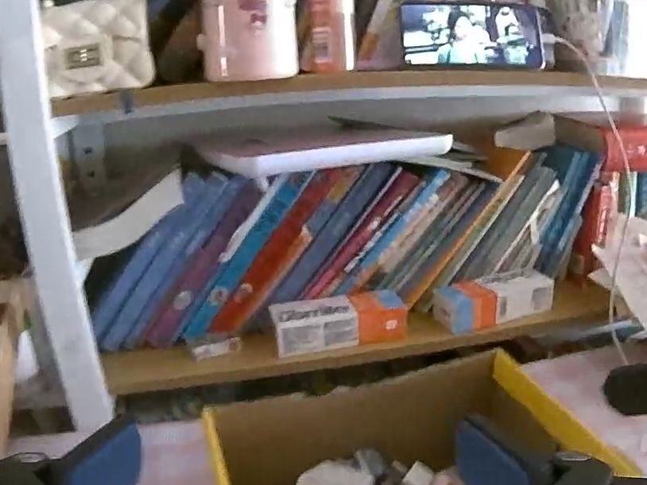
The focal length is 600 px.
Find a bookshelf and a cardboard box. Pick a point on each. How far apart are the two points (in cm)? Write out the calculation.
Bookshelf: pixel (579, 305), depth ≈ 68.3 cm
Cardboard box: pixel (486, 302), depth ≈ 64.9 cm
Difference across the image ≈ 13.7 cm
Depth difference = 68.3 - 64.9 = 3.4 cm
Straight-line distance = √(difference across the image² + depth difference²) = √(13.7² + 3.4²) = 14.1 cm
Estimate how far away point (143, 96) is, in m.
0.496
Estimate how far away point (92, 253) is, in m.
0.561
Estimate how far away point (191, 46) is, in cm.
53.5
